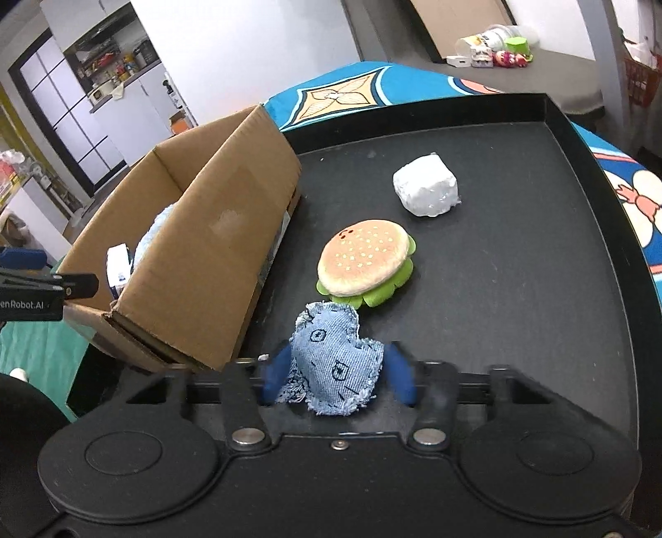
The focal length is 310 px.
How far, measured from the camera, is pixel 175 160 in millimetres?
279

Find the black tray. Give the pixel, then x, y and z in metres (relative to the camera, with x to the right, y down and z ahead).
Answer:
(517, 289), at (0.105, 0.010, 0.161)

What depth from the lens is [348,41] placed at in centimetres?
130.0

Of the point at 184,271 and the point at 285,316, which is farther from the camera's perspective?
the point at 285,316

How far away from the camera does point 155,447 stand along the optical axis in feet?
0.151

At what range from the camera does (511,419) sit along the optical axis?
0.187 ft

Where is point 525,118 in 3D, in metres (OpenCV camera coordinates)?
(0.188, -0.156, 0.243)

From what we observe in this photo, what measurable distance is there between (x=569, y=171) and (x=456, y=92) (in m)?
0.206

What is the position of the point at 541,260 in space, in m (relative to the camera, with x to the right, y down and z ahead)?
(0.127, -0.008, 0.165)

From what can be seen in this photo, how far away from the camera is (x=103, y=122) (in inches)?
69.90

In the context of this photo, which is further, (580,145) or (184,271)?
(580,145)

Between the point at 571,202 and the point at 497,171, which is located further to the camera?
the point at 497,171

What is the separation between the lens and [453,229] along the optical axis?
20.3 centimetres

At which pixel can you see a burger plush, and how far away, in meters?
(364,260), 0.171 meters

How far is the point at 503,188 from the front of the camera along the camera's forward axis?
0.687ft

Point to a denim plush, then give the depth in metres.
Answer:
(331, 360), 0.147 metres

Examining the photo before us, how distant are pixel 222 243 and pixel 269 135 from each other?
10.3 cm

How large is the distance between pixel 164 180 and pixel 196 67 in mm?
1266

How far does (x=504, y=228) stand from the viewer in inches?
7.43

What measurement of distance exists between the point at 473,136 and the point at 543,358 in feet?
0.713
